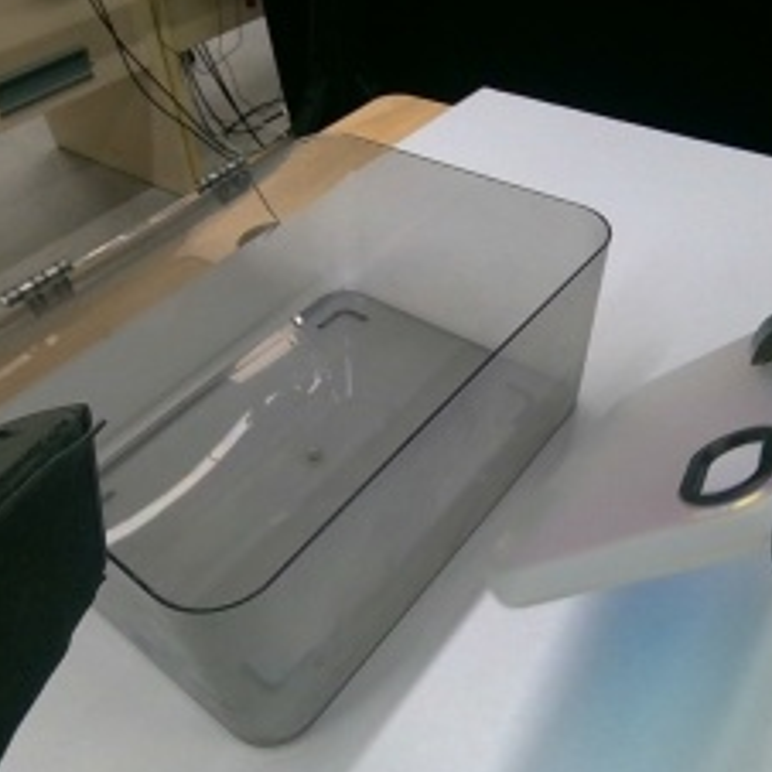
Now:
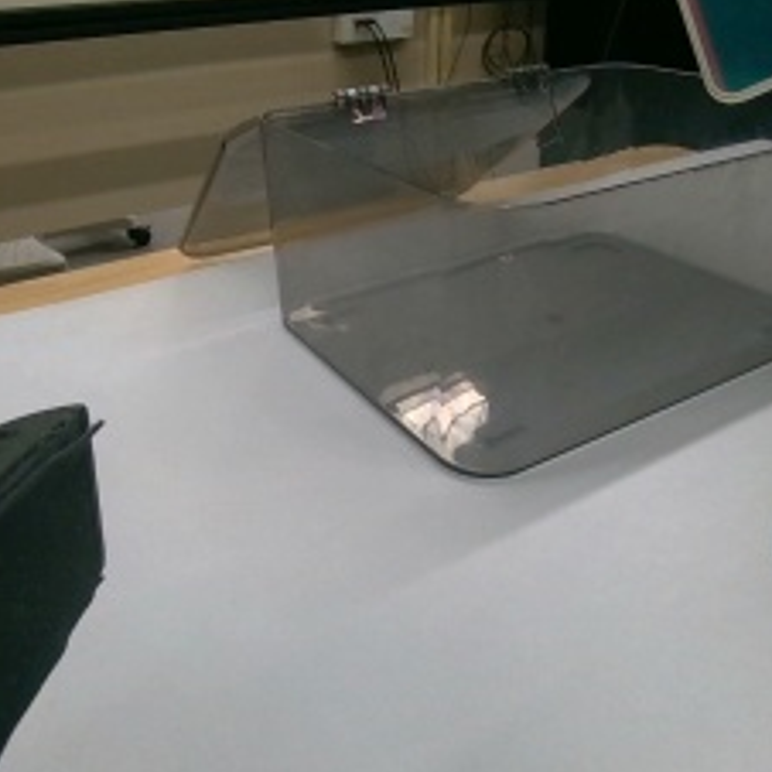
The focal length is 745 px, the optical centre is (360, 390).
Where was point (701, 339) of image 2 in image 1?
[456, 517]
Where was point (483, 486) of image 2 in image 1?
[282, 753]
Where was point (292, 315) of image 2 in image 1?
hidden
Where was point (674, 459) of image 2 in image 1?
[452, 648]
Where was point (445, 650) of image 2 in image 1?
out of view
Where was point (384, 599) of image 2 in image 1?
out of view
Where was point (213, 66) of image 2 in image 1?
out of view
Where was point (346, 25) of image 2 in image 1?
out of view
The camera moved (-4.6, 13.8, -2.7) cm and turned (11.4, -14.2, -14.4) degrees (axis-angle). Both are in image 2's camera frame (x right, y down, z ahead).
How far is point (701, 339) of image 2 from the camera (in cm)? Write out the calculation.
In image 1: (456, 517)
Lens distortion: small
With the camera's turn undone = (456, 517) rotated by (-11.4, 14.2, 14.4) degrees = (605, 738)
Disparity in y = 738 - 339 = 399 px
Pixels from centre = 738 - 390 = 348 px
Depth = (focal length · move down - pixels from centre · move ahead) / disparity = (745 · 13.8 - 348 · (-2.7)) / 399 = (10281 - (-939.6)) / 399 = 11220.6 / 399 = 28.1 cm
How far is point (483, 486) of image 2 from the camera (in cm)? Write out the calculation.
In image 1: (282, 753)
Lens distortion: small
With the camera's turn undone = (282, 753) rotated by (-11.4, 14.2, 14.4) degrees = (349, 940)
Disparity in y = 940 - 486 = 454 px
Pixels from centre = 940 - 390 = 550 px
Depth = (focal length · move down - pixels from centre · move ahead) / disparity = (745 · 13.8 - 550 · (-2.7)) / 454 = (10281 - (-1485)) / 454 = 11766 / 454 = 25.9 cm
